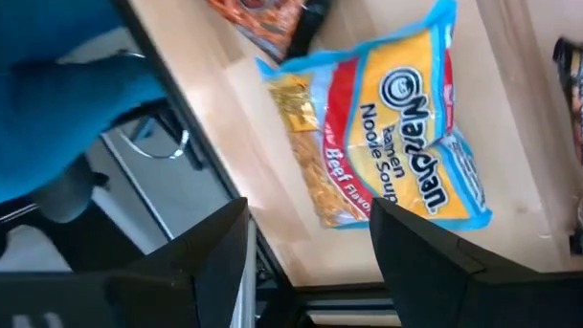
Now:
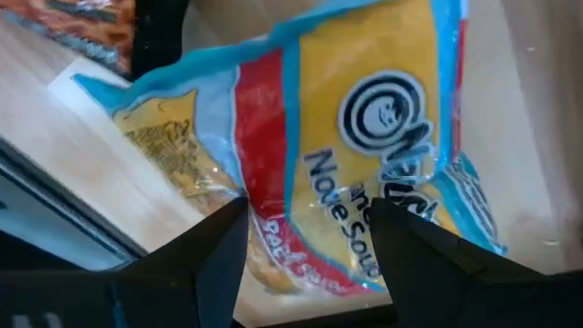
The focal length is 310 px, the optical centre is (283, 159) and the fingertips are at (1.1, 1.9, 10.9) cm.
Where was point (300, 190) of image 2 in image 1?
[355, 128]
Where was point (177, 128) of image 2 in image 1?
[300, 88]
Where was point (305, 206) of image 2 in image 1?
[357, 143]
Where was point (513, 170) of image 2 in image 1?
[508, 166]
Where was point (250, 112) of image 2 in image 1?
[337, 83]
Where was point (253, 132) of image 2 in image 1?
[339, 92]
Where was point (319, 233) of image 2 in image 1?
[362, 163]
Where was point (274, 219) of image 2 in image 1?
[337, 148]
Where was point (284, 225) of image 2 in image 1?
[342, 153]
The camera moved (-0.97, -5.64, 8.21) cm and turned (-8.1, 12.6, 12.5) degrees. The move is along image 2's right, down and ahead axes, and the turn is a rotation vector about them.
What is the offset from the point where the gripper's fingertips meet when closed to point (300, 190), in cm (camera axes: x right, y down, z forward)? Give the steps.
In image 1: (355, 128)
Lens distortion: small
Corrected for the turn = (355, 128) rotated by (8.1, -12.6, -12.5) degrees = (274, 77)
Shift in y = 77 - 190 = -113 px
Pixels from centre = 77 - 159 = -82 px
Depth = (focal length * move down - pixels from centre * move ahead) / shift = (310 * (-5.64) - (-82) * 8.21) / (-113) = (-1748.4 - (-673.22)) / (-113) = -1075.18 / (-113) = 9.5 cm
Right of the camera = (x - centre x) * depth / focal length = (300 - 283) * 9.5 / 310 = 0.5 cm
Down from the camera = (y - centre y) * depth / focal length = (190 - 159) * 9.5 / 310 = 0.9 cm
From the fingertips = (right, down, depth) - fingertips = (0.5, 0.9, 9.5) - (1.1, 1.9, 10.9) = (-0.6, -1.0, -1.4) cm
Is that point where the fingertips would close? maybe
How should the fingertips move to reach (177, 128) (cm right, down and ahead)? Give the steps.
In image 1: (300, 88)
Lens distortion: small
Corrected for the turn = (300, 88) rotated by (8.1, -12.6, -12.5) degrees = (209, 44)
Shift in y = 44 - 128 = -84 px
Pixels from centre = 44 - 159 = -115 px
Depth = (focal length * move down - pixels from centre * move ahead) / shift = (310 * (-5.64) - (-115) * 8.21) / (-84) = (-1748.4 - (-944.15)) / (-84) = -804.25 / (-84) = 9.6 cm
Right of the camera = (x - centre x) * depth / focal length = (177 - 283) * 9.6 / 310 = -3.3 cm
Down from the camera = (y - centre y) * depth / focal length = (128 - 159) * 9.6 / 310 = -1.0 cm
From the fingertips = (right, down, depth) - fingertips = (-3.3, -1.0, 9.6) - (1.1, 1.9, 10.9) = (-4.4, -2.9, -1.3) cm
Is that point where the fingertips would close? no
